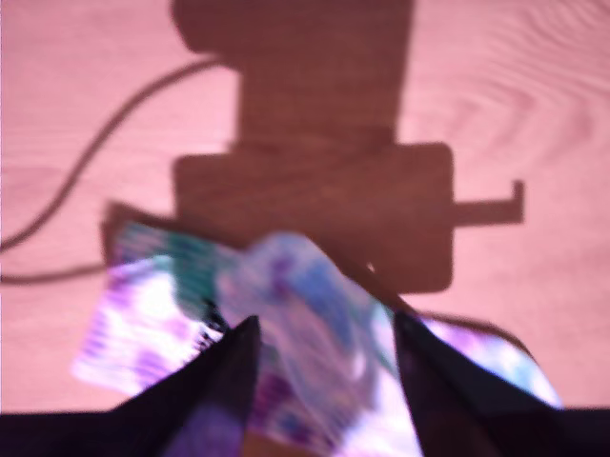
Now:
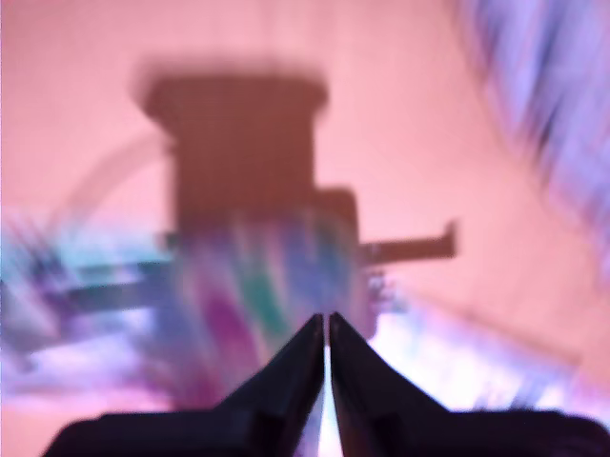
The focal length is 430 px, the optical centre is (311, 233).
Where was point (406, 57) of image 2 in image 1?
out of view
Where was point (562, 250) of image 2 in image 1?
out of view
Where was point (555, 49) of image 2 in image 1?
out of view
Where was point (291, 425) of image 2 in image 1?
on the gripper
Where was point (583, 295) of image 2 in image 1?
out of view
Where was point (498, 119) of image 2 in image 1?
out of view
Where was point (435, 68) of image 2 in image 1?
out of view
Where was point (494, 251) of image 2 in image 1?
out of view
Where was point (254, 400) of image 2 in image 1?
on the gripper
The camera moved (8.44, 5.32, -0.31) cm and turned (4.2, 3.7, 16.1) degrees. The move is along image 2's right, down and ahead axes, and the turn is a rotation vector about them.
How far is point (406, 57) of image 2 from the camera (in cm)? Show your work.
Same point in image 1: out of view, so can't triangulate
Estimated depth ≈ 21.7 cm
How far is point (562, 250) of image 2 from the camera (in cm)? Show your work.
Same point in image 1: out of view, so can't triangulate
Estimated depth ≈ 22.5 cm
